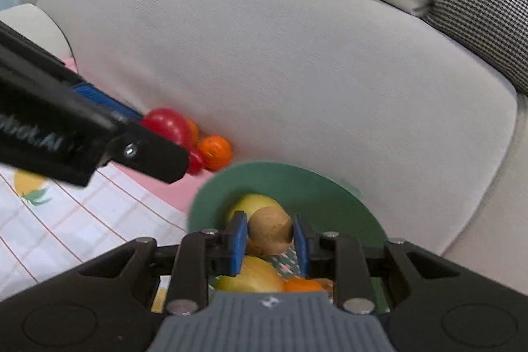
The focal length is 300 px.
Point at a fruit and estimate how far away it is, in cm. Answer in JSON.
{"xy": [216, 151], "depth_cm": 36.9}
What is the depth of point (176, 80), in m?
0.390
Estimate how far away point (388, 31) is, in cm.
33.0
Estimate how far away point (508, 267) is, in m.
0.331
